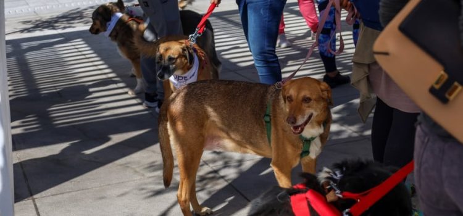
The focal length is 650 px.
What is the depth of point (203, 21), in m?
5.930
